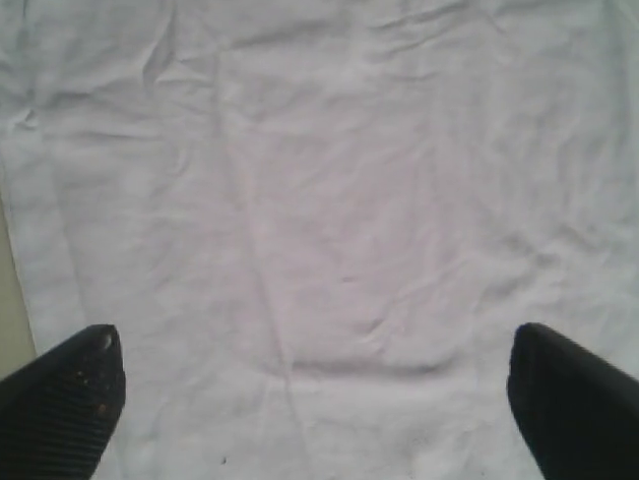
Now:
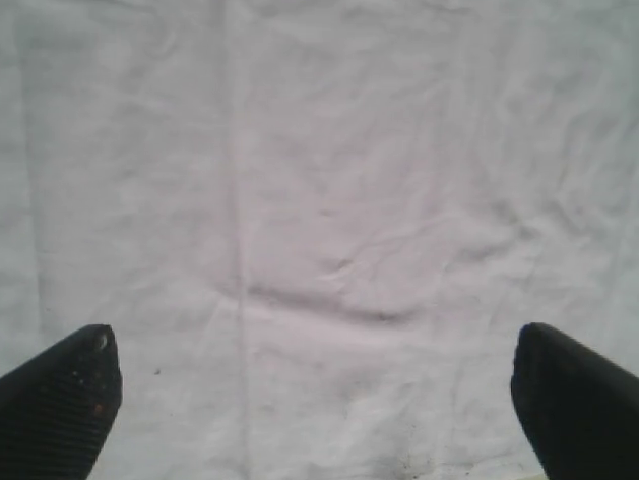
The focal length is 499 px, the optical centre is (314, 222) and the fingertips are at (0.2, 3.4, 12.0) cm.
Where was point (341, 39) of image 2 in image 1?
[330, 125]
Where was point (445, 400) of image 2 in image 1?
[507, 442]
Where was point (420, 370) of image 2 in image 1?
[475, 416]
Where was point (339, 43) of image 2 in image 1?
[329, 129]
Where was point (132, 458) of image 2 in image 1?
out of view
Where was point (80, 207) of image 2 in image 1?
[128, 319]
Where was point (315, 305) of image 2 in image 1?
[358, 369]
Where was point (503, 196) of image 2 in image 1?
[512, 230]
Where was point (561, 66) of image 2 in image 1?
[537, 102]
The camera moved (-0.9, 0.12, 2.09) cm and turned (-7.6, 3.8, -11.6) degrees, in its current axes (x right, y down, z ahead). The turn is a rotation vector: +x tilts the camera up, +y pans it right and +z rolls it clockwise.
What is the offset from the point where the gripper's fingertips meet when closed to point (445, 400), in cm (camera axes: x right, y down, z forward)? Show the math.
Same point in image 1: (507, 442)
Lens distortion: small
Without the rotation = (507, 442) rotated by (7.6, -3.8, 11.6) degrees = (423, 392)
Disparity in x = 423 - 445 = -22 px
Pixels from centre = 423 - 314 = 109 px
Depth = (focal length · move right - pixels from centre · move ahead) / disparity = (499 · (-0.9) - 109 · 2.09) / (-22) = (-449.1 - 227.81) / (-22) = -676.91 / (-22) = 30.8 cm
Right of the camera = (x - centre x) · depth / focal length = (445 - 314) · 30.8 / 499 = 8.1 cm
Down from the camera = (y - centre y) · depth / focal length = (400 - 222) · 30.8 / 499 = 11.0 cm
Offset = (right, down, depth) - fingertips = (8.1, 11.0, 30.8) - (0.2, 3.4, 12.0) = (7.9, 7.6, 18.8) cm
Between the fingers? no
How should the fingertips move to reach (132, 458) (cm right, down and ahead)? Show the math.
Same point in image 1: out of view, so can't triangulate
Depth ≈ 26.6 cm
Right of the camera ≈ -9.6 cm
Down from the camera ≈ 12.4 cm
Offset = (right, down, depth) - fingertips = (-9.6, 12.4, 26.6) - (0.2, 3.4, 12.0) = (-9.8, 9.0, 14.6) cm
Between the fingers? no
